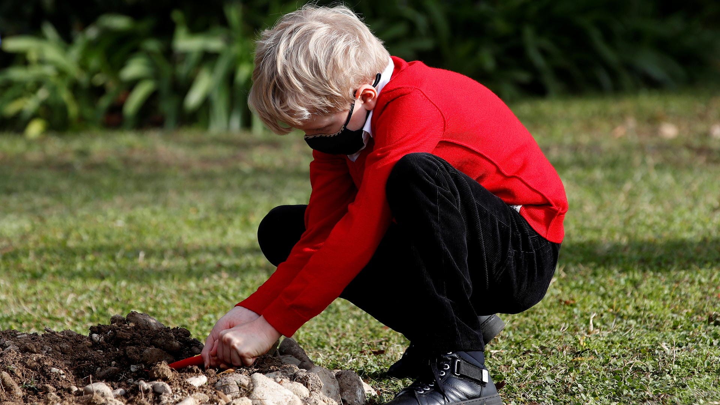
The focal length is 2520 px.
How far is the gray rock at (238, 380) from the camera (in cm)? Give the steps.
Edge pixels: (228, 375), (249, 383)
Actual size ≈ 3.6 cm
Apparent size = √((249 - 228)² + (383 - 375)²) = 22 px
Depth = focal length · actual size / apparent size = 2520 · 3.6 / 22 = 412.4 cm
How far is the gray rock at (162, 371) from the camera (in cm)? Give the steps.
Edge pixels: (148, 373), (172, 373)
Actual size ≈ 4.0 cm
Apparent size = 172 - 148 = 24 px
Depth = focal length · actual size / apparent size = 2520 · 4.0 / 24 = 420.0 cm
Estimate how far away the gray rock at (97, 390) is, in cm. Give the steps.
Edge pixels: (83, 390), (113, 393)
Actual size ≈ 4.8 cm
Apparent size = √((113 - 83)² + (393 - 390)²) = 30 px
Depth = focal length · actual size / apparent size = 2520 · 4.8 / 30 = 403.2 cm
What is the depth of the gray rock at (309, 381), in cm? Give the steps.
Edge pixels: (295, 372), (321, 388)
Actual size ≈ 5.2 cm
Apparent size = √((321 - 295)² + (388 - 372)²) = 31 px
Depth = focal length · actual size / apparent size = 2520 · 5.2 / 31 = 422.7 cm
